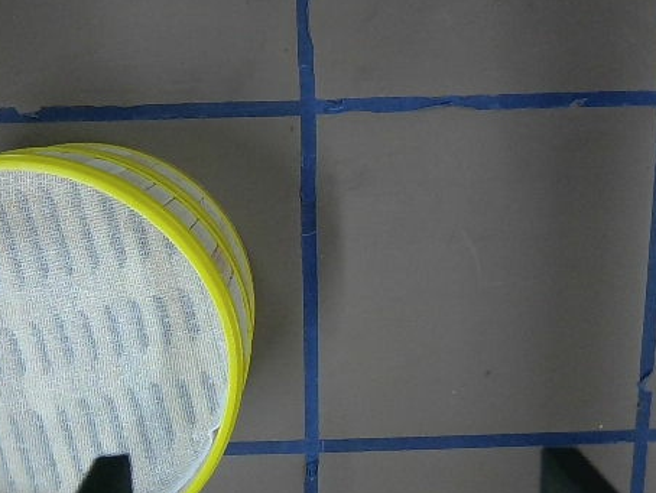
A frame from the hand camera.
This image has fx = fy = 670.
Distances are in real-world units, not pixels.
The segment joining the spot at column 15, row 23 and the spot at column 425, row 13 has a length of 264 mm.
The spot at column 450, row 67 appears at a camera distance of 441 mm.
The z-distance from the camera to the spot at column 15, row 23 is 413 mm.
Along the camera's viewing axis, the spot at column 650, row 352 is 493 mm out.
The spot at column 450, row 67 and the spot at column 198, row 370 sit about 250 mm from each other.
